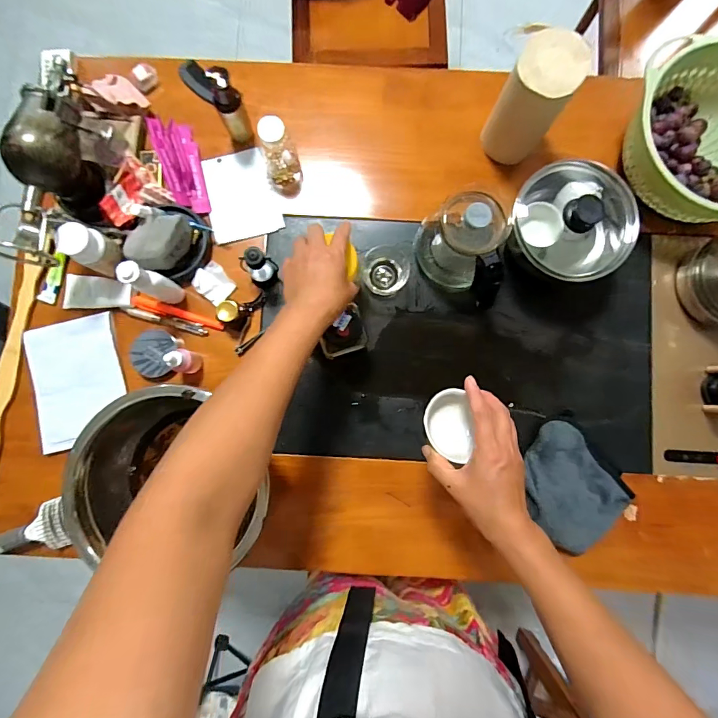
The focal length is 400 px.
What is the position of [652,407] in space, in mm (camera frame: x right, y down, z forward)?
(440, 72, 596)

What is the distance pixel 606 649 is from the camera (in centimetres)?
32.6

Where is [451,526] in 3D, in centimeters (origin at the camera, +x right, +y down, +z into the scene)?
(13.1, 23.9, 56.6)

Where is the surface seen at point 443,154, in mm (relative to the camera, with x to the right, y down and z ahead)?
(138, -332, 646)

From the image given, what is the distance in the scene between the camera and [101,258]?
559mm

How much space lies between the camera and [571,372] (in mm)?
605

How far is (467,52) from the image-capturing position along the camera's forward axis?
1.40 meters

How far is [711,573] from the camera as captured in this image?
0.58 m

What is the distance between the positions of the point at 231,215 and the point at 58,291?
29.6 centimetres

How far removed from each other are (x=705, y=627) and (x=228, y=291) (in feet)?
7.54

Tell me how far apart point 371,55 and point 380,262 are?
693 millimetres

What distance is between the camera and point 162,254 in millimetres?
566

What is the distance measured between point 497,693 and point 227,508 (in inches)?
12.26

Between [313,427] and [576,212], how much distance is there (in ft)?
1.49

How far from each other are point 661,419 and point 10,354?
0.99 m

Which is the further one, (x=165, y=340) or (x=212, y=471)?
(x=165, y=340)

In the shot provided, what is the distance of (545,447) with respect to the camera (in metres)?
0.56

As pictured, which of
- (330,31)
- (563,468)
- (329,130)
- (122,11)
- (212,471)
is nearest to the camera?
(212,471)

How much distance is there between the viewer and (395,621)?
17.20 inches

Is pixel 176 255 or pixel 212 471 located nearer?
pixel 212 471

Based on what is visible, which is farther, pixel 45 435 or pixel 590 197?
pixel 45 435

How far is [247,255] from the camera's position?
1.729 feet

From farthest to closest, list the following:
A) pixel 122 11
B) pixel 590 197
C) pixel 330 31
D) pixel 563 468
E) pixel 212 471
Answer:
1. pixel 122 11
2. pixel 330 31
3. pixel 563 468
4. pixel 590 197
5. pixel 212 471
